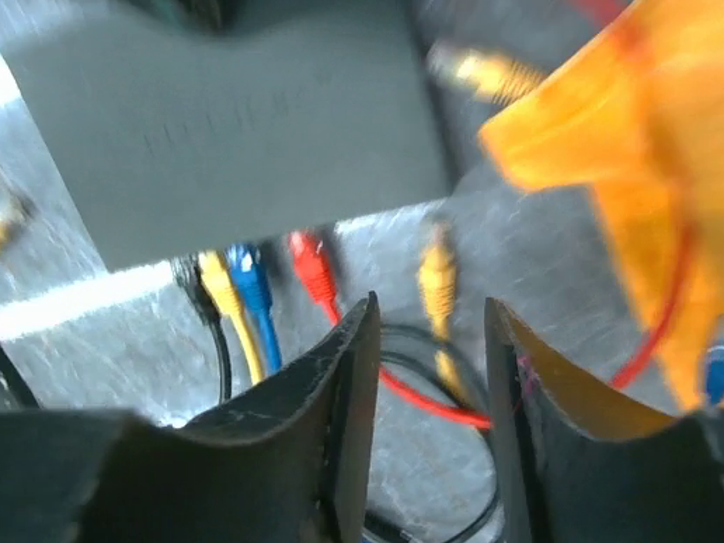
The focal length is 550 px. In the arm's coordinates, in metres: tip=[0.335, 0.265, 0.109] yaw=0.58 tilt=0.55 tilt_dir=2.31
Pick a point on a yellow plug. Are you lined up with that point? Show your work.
Yellow plug: at (500, 80)
Going straight down, the gripper lands at: (454, 216)
Gap right in the image ≈ 0.018 m
Gap up in the image ≈ 0.058 m
Image right, in the arm's axes = (cos(yaw), sin(yaw)) = (cos(0.58), sin(0.58)) = (0.836, 0.548)
Image up, in the arm's axes = (-sin(yaw), cos(yaw)) = (-0.548, 0.836)
Move = gap right · image right + gap up · image up = 0.018 · (0.836, 0.548) + 0.058 · (-0.548, 0.836) = (-0.017, 0.058) m
Target = tip + move = (0.335, 0.265) + (-0.017, 0.058) = (0.318, 0.323) m
Length of the move = √((-0.017)² + 0.058²) = 0.060 m
Lined up (within 0.02 m)? 0.060 ≥ 0.02, so no
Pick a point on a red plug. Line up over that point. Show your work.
Red plug: at (312, 267)
Going straight down, the gripper lands at: (454, 216)
Gap right in the image ≈ -0.061 m
Gap up in the image ≈ -0.020 m
Image right, in the arm's axes = (cos(yaw), sin(yaw)) = (cos(0.58), sin(0.58)) = (0.836, 0.548)
Image up, in the arm's axes = (-sin(yaw), cos(yaw)) = (-0.548, 0.836)
Move = gap right · image right + gap up · image up = -0.061 · (0.836, 0.548) + (-0.020) · (-0.548, 0.836) = (-0.040, -0.050) m
Target = tip + move = (0.335, 0.265) + (-0.040, -0.050) = (0.295, 0.215) m
Length of the move = √((-0.040)² + (-0.050)²) = 0.064 m
Lined up before the move (within 0.02 m)? 0.064 ≥ 0.02, so no
